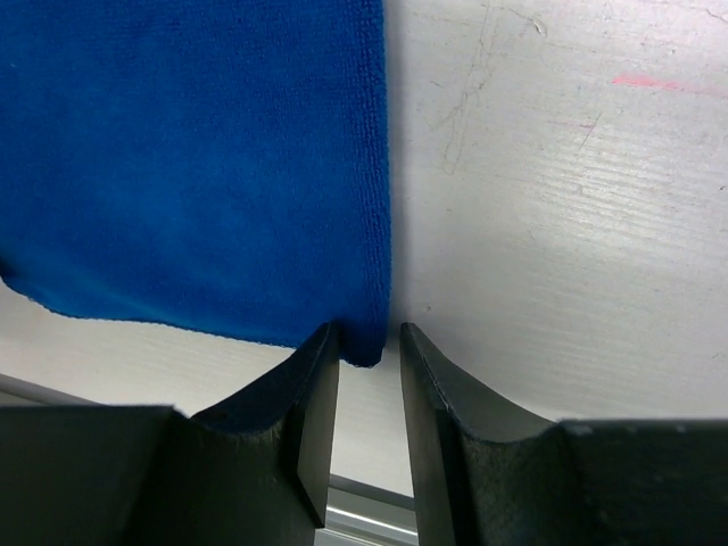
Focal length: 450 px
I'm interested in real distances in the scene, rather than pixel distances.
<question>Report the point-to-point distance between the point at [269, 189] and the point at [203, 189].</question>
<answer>23 mm.</answer>
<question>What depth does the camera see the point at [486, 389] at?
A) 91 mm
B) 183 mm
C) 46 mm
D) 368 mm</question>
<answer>A)</answer>
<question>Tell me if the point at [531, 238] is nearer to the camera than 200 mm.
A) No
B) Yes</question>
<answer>B)</answer>
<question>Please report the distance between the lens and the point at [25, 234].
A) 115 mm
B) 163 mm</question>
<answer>B)</answer>
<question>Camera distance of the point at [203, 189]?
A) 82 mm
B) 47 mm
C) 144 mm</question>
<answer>C)</answer>
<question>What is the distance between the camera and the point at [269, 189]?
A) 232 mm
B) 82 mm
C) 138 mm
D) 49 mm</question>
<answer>C)</answer>
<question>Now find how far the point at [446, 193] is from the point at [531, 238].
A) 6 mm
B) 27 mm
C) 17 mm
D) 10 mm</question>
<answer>B)</answer>
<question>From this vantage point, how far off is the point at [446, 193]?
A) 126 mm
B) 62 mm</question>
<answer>A)</answer>
